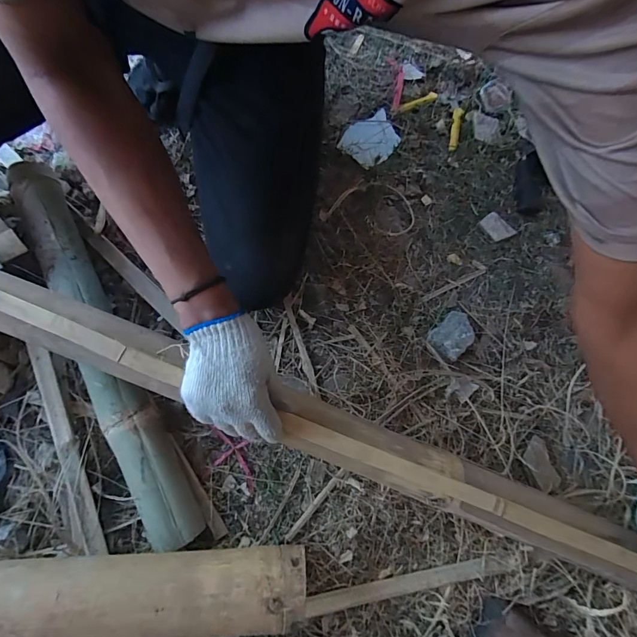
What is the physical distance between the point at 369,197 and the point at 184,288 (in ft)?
1.388

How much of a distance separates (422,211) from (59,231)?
0.575 m

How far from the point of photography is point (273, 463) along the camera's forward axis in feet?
1.868

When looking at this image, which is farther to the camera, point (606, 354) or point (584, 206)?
point (606, 354)

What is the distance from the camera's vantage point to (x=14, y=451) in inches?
21.57

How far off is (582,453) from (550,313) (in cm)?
21.8

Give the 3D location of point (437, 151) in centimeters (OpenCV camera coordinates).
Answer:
(21.5, -30.3, 70.2)

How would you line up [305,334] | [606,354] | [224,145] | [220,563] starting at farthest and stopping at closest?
1. [305,334]
2. [224,145]
3. [220,563]
4. [606,354]

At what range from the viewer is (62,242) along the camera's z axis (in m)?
0.551

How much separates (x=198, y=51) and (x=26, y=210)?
1.168 ft

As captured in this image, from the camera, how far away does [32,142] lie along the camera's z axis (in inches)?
25.54

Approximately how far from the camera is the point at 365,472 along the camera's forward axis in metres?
0.448

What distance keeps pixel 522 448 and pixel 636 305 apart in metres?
0.348

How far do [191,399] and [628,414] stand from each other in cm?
42.2

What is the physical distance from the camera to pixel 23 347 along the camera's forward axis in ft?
1.900

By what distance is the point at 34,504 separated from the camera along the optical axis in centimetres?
52.5

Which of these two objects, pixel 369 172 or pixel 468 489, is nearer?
pixel 468 489

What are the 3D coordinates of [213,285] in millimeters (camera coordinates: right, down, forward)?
(-105, -33, 376)

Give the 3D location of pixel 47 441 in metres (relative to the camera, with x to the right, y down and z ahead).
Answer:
(-0.400, 0.181, 0.551)

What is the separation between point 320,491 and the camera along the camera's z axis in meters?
0.551

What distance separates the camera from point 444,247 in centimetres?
65.2

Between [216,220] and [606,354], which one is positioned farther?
[216,220]

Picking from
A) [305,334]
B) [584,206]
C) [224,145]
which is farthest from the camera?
[305,334]
